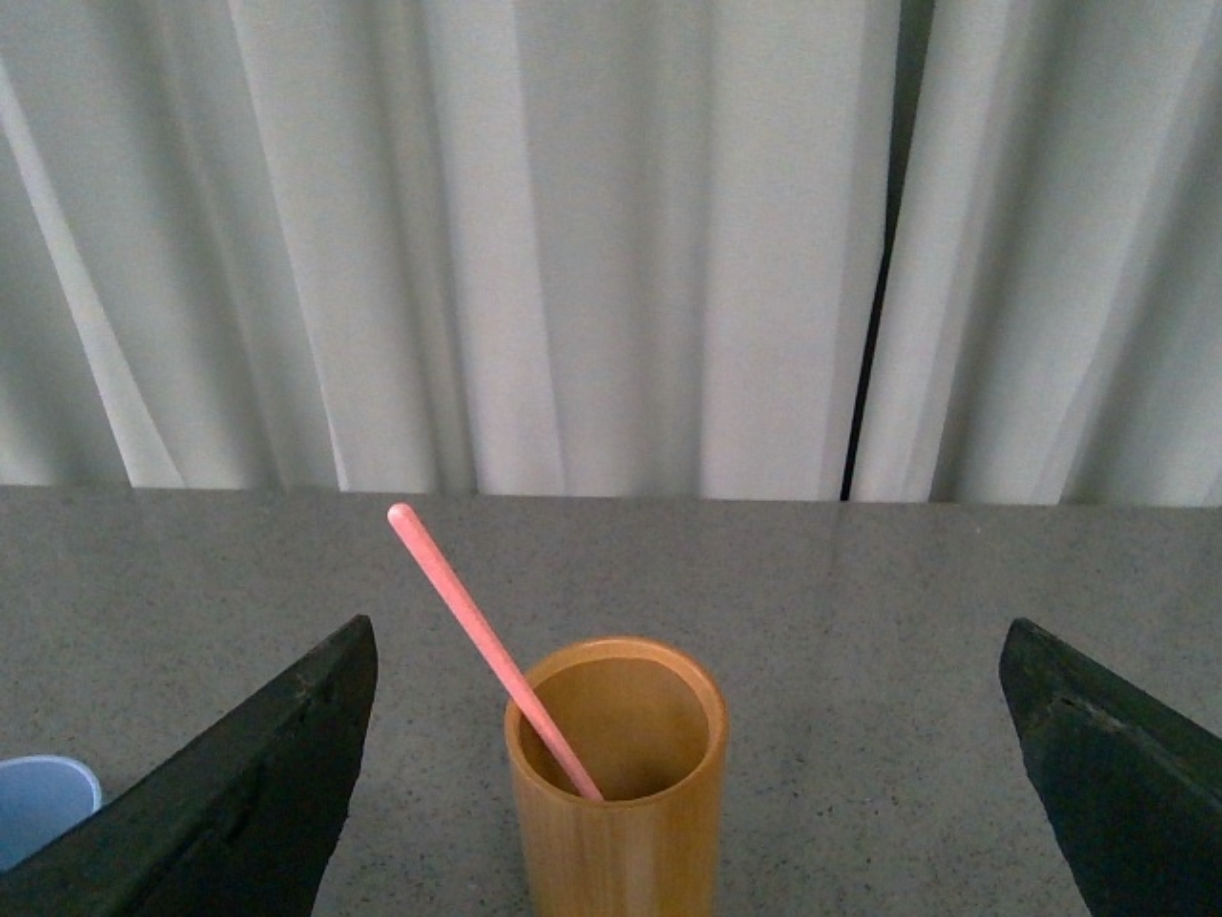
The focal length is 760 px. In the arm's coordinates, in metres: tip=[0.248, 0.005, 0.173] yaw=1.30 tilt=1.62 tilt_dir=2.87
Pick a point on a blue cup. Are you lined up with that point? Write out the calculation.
Blue cup: at (48, 791)
Spot straight below the gripper: below the picture
Gap right in the picture ≈ -0.234 m
Gap up in the picture ≈ 0.125 m
Picture right, in the arm's axes = (cos(yaw), sin(yaw)) = (cos(1.30), sin(1.30)) = (0.267, 0.964)
Picture up, in the arm's axes = (-sin(yaw), cos(yaw)) = (-0.964, 0.267)
Move = gap right * picture right + gap up * picture up = -0.234 * (0.267, 0.964) + 0.125 * (-0.964, 0.267) = (-0.183, -0.192) m
New position = tip + move = (0.248, 0.005) + (-0.183, -0.192) = (0.065, -0.187) m
Length of the move = sqrt((-0.183)^2 + (-0.192)^2) = 0.265 m
Lined up (within 0.02 m)? 0.265 >= 0.02, so no
